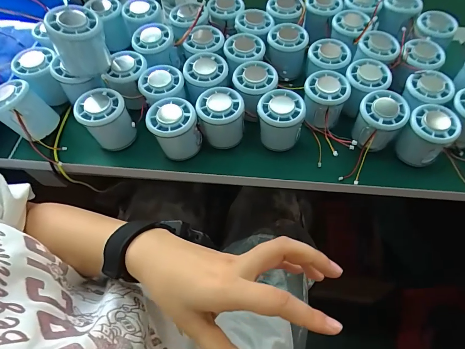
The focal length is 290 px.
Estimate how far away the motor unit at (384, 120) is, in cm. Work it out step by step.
Opposite edges: (402, 97), (358, 145)
Real size ~ 8.3 cm
Apparent size = sqrt((402 - 358)**2 + (145 - 97)**2) = 65 px
Distance from the camera = focal length * real size / apparent size = 290 * 8.3 / 65 = 37.0 cm
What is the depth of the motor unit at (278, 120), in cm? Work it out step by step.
Opposite edges: (281, 89), (281, 151)
Real size ~ 7.9 cm
Apparent size = 151 - 89 = 62 px
Distance from the camera = focal length * real size / apparent size = 290 * 7.9 / 62 = 37.0 cm
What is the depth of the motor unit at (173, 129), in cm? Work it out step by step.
Opposite edges: (172, 97), (172, 160)
Real size ~ 7.8 cm
Apparent size = 160 - 97 = 63 px
Distance from the camera = focal length * real size / apparent size = 290 * 7.8 / 63 = 35.9 cm
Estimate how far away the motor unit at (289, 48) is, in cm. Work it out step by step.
Opposite edges: (287, 22), (287, 81)
Real size ~ 8.6 cm
Apparent size = 81 - 22 = 59 px
Distance from the camera = focal length * real size / apparent size = 290 * 8.6 / 59 = 42.3 cm
